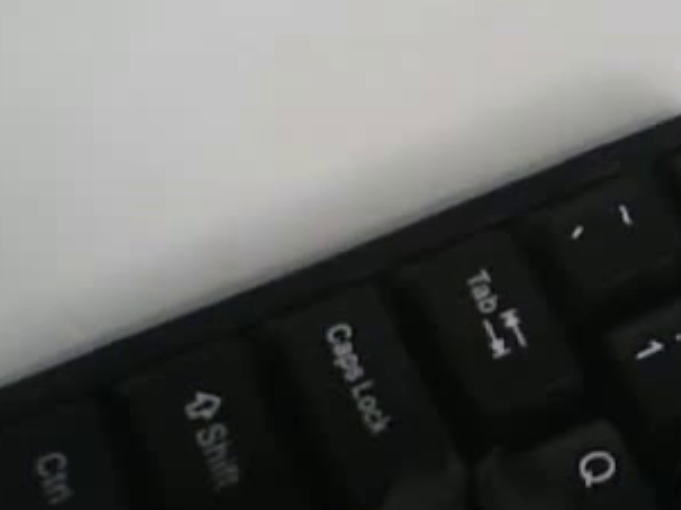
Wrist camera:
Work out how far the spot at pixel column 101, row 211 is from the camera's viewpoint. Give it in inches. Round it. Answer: Roughly 7 inches
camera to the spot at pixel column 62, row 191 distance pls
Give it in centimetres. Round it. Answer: Roughly 17 centimetres
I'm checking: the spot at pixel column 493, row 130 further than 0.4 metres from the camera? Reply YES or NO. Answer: NO
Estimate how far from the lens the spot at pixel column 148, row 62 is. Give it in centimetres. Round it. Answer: Roughly 18 centimetres
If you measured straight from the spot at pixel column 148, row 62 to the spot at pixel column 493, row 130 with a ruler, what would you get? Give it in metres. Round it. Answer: Roughly 0.06 metres
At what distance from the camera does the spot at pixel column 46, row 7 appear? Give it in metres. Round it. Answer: Roughly 0.19 metres
